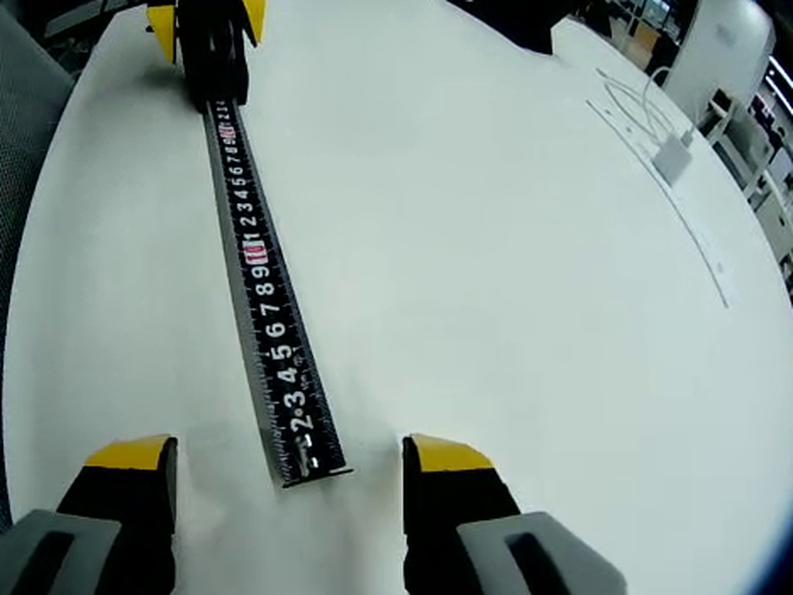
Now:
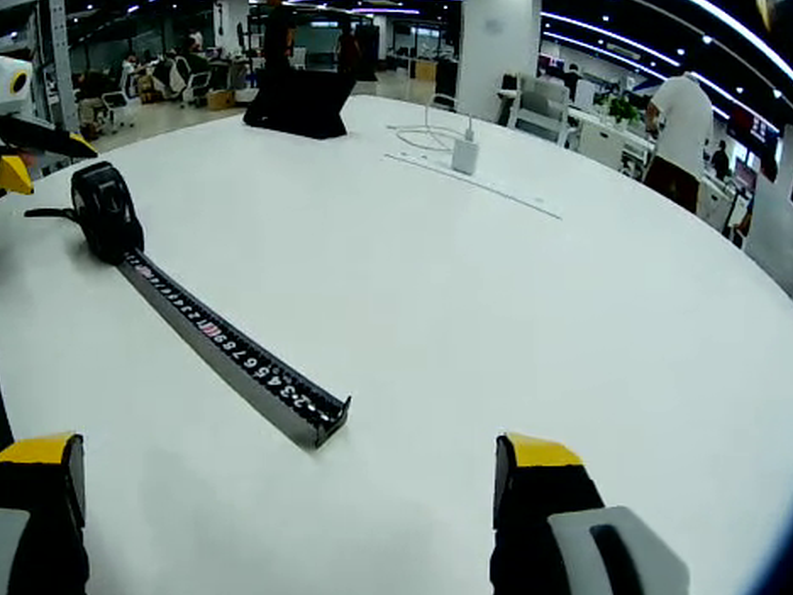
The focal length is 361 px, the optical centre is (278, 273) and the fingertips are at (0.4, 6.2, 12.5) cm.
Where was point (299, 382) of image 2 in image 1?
[314, 395]
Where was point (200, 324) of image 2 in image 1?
[248, 239]
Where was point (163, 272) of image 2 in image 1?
[247, 141]
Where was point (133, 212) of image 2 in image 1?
[241, 54]
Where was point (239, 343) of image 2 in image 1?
[279, 292]
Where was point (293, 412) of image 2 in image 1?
[279, 436]
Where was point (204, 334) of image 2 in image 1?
[242, 258]
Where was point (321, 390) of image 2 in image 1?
[330, 425]
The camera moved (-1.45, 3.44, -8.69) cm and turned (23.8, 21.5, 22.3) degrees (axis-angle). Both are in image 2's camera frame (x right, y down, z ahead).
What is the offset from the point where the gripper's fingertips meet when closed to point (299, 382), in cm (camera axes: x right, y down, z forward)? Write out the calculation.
Same point in image 1: (314, 395)
Lens distortion: small
With the camera's turn undone = (314, 395) rotated by (-23.8, -21.5, -22.3) degrees = (261, 600)
Shift in y = 600 - 382 = 218 px
Pixels from centre = 600 - 273 = 327 px
Depth = (focal length * move down - pixels from centre * move ahead) / shift = (361 * 3.44 - 327 * (-8.69)) / 218 = (1241.84 - (-2841.63)) / 218 = 4083.47 / 218 = 18.7 cm
Right of the camera: about 1.1 cm
Down from the camera: about 5.8 cm
Offset = (right, down, depth) - fingertips = (1.1, 5.8, 18.7) - (0.4, 6.2, 12.5) = (0.7, -0.4, 6.2) cm
Would the fingertips close on that exact spot? no
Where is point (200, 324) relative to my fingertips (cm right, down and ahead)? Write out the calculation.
Same point in image 1: (248, 239)
Lens distortion: small
With the camera's turn undone = (248, 239) rotated by (-23.8, -21.5, -22.3) degrees = (115, 443)
Shift in y = 443 - 324 = 119 px
Pixels from centre = 443 - 273 = 170 px
Depth = (focal length * move down - pixels from centre * move ahead) / shift = (361 * 3.44 - 170 * (-8.69)) / 119 = (1241.84 - (-1477.3)) / 119 = 2719.14 / 119 = 22.8 cm
Right of the camera = (x - centre x) * depth / focal length = (200 - 278) * 22.8 / 361 = -4.9 cm
Down from the camera = (y - centre y) * depth / focal length = (324 - 273) * 22.8 / 361 = 3.2 cm
Offset = (right, down, depth) - fingertips = (-4.9, 3.2, 22.8) - (0.4, 6.2, 12.5) = (-5.3, -3.0, 10.3) cm
Would the fingertips close on that exact spot? no
